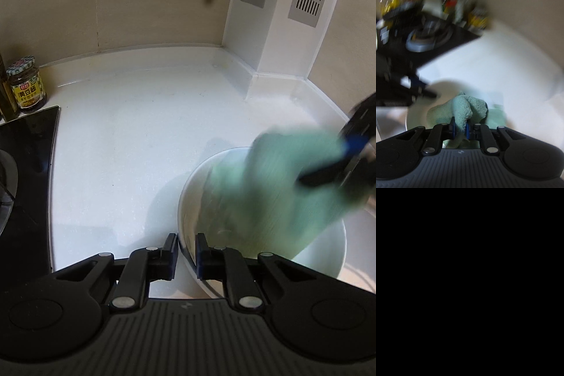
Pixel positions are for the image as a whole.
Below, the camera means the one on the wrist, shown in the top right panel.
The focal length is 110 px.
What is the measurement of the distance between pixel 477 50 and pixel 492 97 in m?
0.193

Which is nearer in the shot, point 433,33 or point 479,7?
point 433,33

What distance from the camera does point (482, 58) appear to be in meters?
0.357

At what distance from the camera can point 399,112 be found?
0.793 ft

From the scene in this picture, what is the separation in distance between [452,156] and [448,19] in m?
0.493

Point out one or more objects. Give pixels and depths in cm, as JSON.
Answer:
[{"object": "bowl", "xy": [417, 115], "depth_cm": 19.2}, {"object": "green cloth", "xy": [464, 107], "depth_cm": 11.6}]

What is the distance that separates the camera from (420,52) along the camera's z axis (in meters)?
0.350

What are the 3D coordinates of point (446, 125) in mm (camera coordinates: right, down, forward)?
(-21, 29, 93)

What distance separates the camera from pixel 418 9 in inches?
18.81

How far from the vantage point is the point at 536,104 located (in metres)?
0.286

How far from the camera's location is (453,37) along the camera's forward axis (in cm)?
40.2

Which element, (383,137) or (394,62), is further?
(383,137)

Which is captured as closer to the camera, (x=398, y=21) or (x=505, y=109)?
(x=505, y=109)

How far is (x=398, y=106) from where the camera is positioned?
5.21 inches

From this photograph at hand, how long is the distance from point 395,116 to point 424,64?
190 millimetres

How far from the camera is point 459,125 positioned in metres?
0.107

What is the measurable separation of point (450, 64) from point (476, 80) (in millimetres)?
102

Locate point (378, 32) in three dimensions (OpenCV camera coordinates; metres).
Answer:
(-0.660, -0.462, 0.474)
